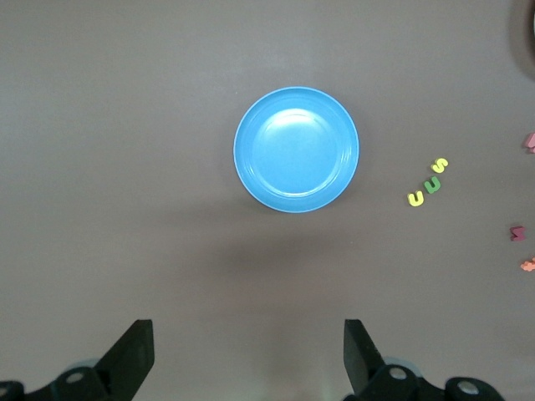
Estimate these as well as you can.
* **end effector centering move for the blue plate at (x=296, y=142):** 2.1 in to the right / 5.1 in up
* **fingers to the blue plate at (x=296, y=142) forward along the gripper's pointing direction:** 14.7 in
